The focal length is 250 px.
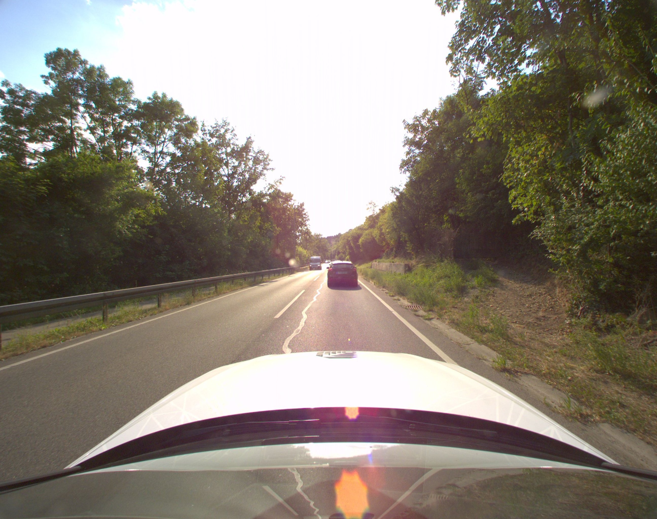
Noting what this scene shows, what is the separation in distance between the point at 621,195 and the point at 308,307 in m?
6.99

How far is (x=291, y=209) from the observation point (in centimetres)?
4620

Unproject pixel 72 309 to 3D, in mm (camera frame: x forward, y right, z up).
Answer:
(5495, -5821, -1140)

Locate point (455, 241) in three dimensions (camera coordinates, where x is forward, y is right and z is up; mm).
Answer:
(13068, 6527, 874)

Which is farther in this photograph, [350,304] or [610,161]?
[350,304]

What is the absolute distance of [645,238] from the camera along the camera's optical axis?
341 centimetres

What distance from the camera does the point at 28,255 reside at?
299 inches

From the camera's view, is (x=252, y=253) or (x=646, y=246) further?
(x=252, y=253)

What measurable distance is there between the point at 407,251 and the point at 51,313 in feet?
62.6

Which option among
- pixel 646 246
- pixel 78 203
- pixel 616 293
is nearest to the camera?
pixel 646 246

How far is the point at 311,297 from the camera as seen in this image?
10.1 metres

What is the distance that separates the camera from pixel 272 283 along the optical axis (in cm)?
1715

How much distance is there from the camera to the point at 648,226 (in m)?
3.41

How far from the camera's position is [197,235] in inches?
688

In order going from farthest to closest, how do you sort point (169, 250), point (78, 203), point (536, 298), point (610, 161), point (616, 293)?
point (169, 250) → point (78, 203) → point (536, 298) → point (616, 293) → point (610, 161)

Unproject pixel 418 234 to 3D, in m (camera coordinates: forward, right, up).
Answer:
(18.42, 6.39, 1.73)

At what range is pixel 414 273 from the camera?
1547cm

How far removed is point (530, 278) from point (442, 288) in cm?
295

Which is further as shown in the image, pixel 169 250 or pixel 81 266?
pixel 169 250

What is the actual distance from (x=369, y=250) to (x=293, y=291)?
33546 millimetres

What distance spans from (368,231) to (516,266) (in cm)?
3755

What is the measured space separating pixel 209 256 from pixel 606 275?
21390mm

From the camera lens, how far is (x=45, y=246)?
8213 mm
